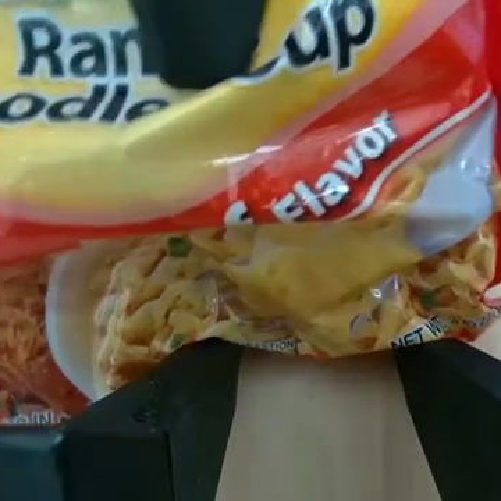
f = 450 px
Give the straight-line distance between the packet and the tool tip. [inches] Return JSON.
Answer: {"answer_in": 2.5}
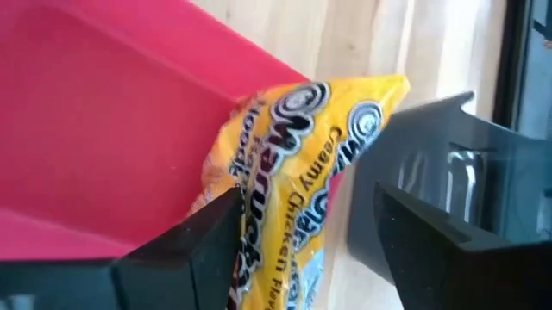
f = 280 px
Give the straight-line distance between the yellow Maruchan packet and the tool tip. [inches] Return JSON.
Answer: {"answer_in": 1.3}
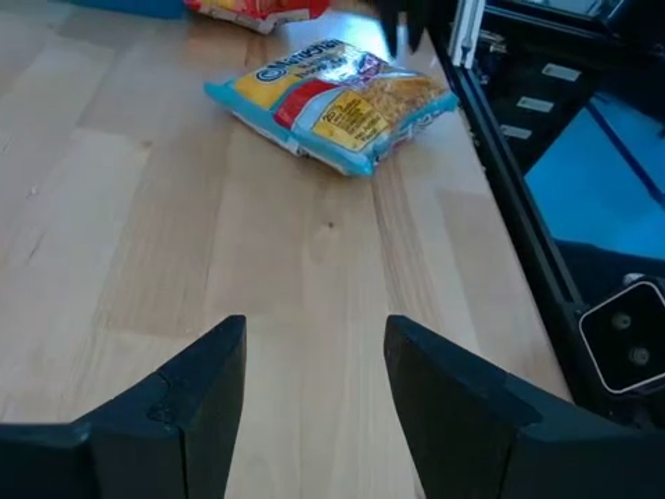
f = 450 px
Give the straight-line distance between the noodle packet @ column 338, row 104 and the tool tip. [inches] Return JSON.
Answer: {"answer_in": 8.1}
